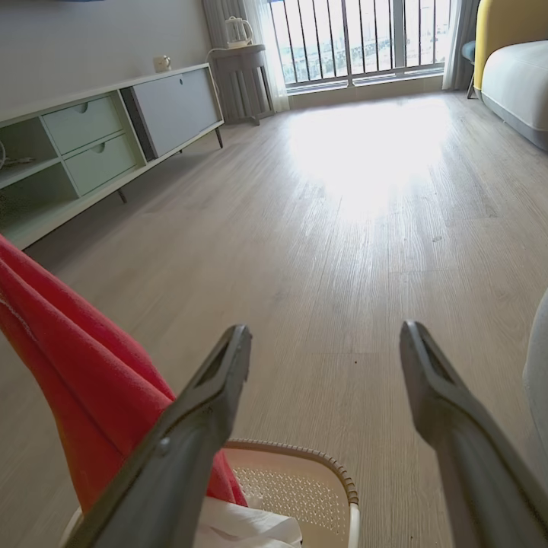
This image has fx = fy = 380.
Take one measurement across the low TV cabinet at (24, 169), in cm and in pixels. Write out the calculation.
Actual size ≈ 38.4 cm
Endpoints: (9, 112), (42, 236)
Size in pixels = √((42 − 9)² + (236 − 112)²) = 128 px
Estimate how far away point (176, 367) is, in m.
0.829
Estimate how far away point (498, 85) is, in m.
1.950
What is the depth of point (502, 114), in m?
1.930
